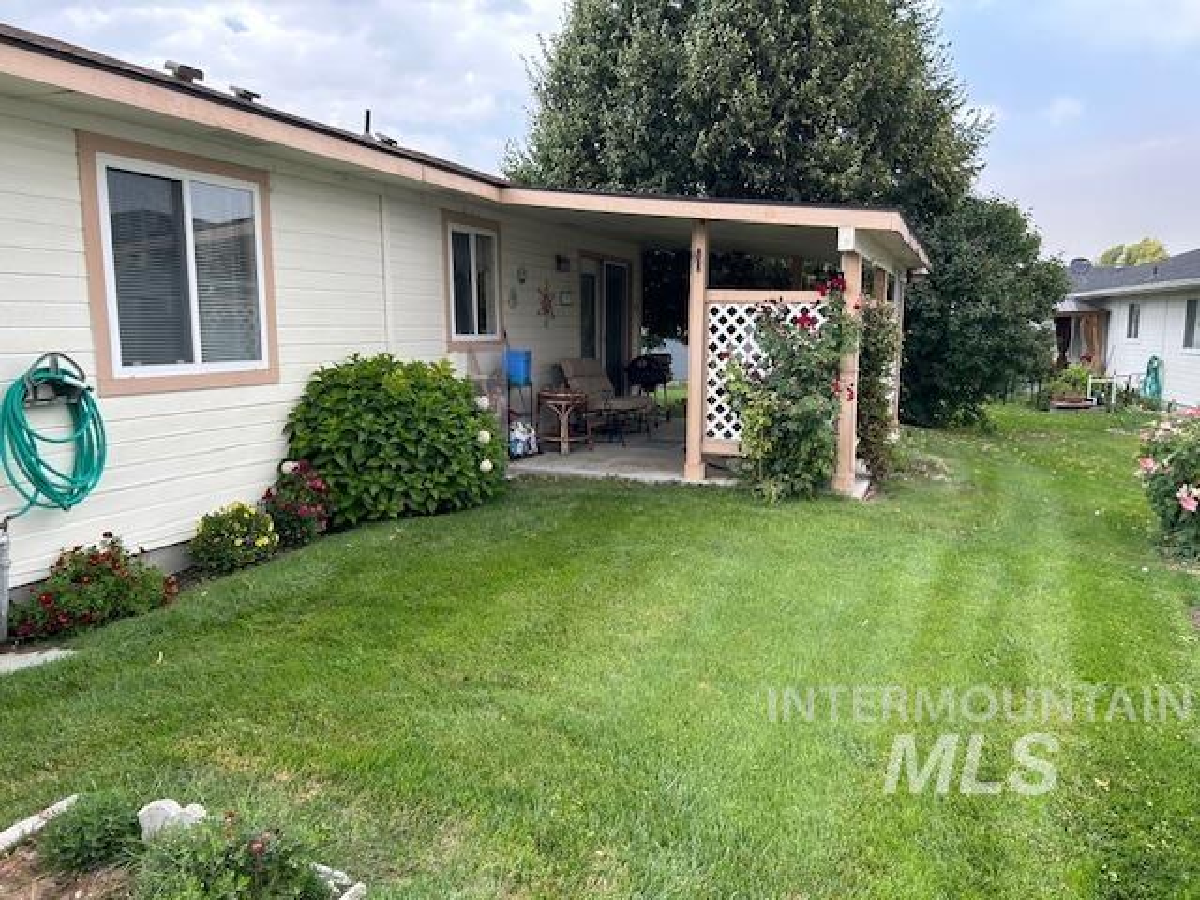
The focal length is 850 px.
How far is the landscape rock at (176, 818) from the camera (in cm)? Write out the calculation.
Edges: (138, 826), (204, 806)
True size: about 17.6 cm
Size in pixels = sqrt((204 - 138)^2 + (826 - 806)^2) = 69 px
Distance = focal length * true size / size in pixels = 850 * 17.6 / 69 = 216.8 cm
